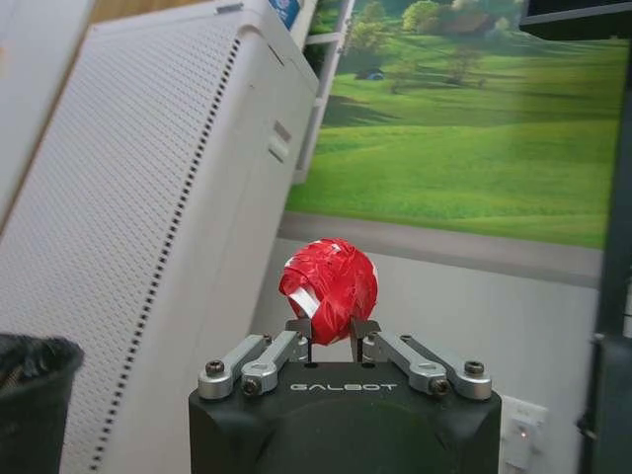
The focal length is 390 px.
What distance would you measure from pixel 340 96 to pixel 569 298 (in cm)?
82.6

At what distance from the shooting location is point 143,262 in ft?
2.169

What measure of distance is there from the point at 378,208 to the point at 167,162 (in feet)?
1.830

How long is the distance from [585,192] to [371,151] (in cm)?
52.0

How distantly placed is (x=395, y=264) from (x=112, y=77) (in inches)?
31.44

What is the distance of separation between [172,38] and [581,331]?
40.94 inches

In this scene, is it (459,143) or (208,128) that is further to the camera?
(459,143)

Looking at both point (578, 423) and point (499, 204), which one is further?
point (499, 204)

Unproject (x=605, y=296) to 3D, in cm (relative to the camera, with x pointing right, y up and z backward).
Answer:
(51.9, -10.1, -67.1)

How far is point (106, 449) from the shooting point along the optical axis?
1.945 feet

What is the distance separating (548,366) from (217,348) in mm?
672

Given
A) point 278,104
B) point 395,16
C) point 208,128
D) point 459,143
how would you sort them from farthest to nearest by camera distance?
point 395,16
point 459,143
point 278,104
point 208,128

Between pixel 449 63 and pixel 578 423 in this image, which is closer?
pixel 578 423

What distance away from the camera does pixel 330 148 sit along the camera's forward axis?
3.803 feet

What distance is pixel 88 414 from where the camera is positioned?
0.614 meters

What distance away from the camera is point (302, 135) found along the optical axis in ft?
3.074

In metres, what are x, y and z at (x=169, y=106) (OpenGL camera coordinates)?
(-0.275, 0.260, -0.752)

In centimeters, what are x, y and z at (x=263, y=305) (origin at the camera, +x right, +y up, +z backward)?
(-13.4, -18.9, -110.5)

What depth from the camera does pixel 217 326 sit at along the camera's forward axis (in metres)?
0.762

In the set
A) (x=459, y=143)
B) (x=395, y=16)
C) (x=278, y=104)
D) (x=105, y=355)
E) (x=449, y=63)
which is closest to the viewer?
(x=105, y=355)

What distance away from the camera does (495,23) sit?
1.043m

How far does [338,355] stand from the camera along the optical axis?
0.920 m

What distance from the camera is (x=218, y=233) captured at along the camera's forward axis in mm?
721
